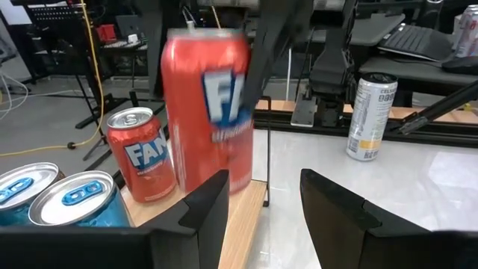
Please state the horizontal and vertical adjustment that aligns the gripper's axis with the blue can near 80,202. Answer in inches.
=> Aligning the claw with the blue can near 80,202 in the end effector's frame takes 4.6 in to the left and 1.5 in down.
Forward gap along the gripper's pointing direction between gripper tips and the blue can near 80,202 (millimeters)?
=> The blue can near 80,202 is 37 mm ahead.
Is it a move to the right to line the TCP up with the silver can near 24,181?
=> nope
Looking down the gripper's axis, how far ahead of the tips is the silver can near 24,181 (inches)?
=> 2.3 in forward.
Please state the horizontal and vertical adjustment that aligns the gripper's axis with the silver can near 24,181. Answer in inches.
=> Go 6.8 in to the left and 1.5 in down.
